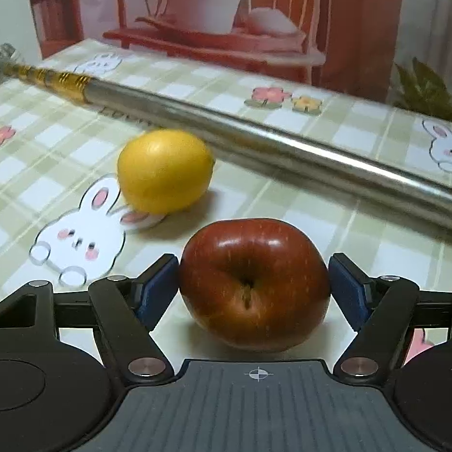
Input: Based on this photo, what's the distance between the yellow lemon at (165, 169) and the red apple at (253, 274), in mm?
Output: 107 millimetres
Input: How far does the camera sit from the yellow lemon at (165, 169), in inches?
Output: 8 inches
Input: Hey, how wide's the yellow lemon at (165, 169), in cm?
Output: 6 centimetres
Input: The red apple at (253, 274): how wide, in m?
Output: 0.06 metres
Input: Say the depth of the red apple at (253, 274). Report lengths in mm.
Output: 127 millimetres
